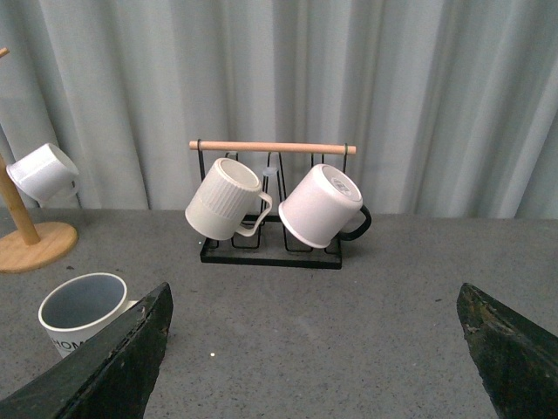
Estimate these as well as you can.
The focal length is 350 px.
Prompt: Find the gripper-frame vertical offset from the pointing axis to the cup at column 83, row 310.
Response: Down by 0.213 m.

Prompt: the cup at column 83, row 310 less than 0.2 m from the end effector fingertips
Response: No.

